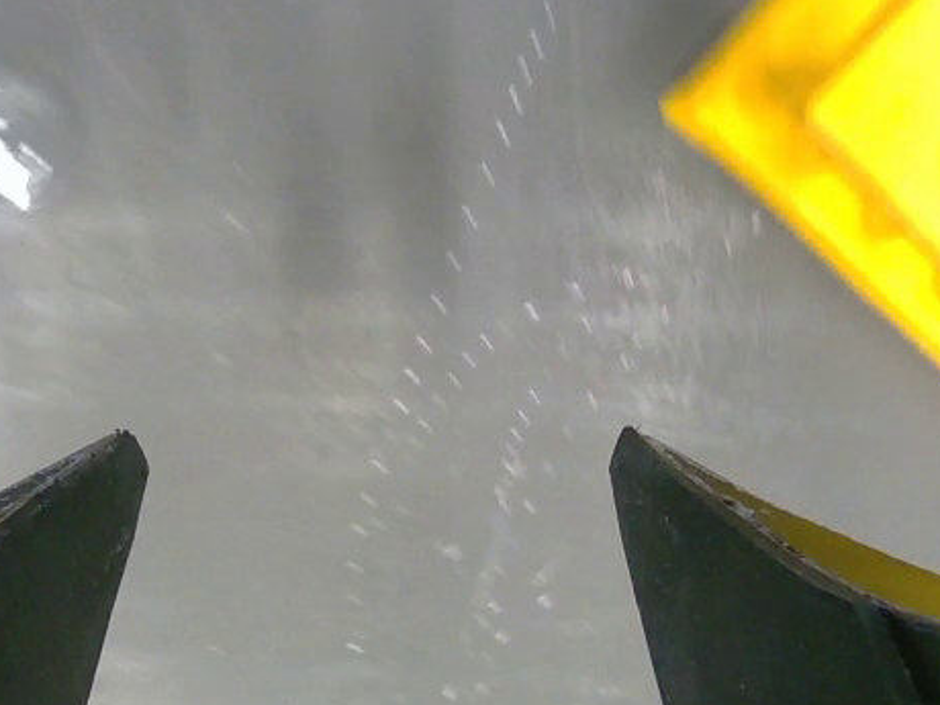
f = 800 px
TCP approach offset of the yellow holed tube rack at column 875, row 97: 5.9 centimeters
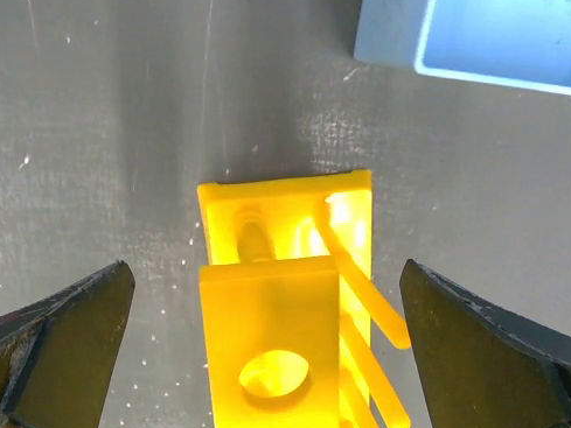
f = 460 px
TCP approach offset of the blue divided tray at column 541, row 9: 11.4 centimeters
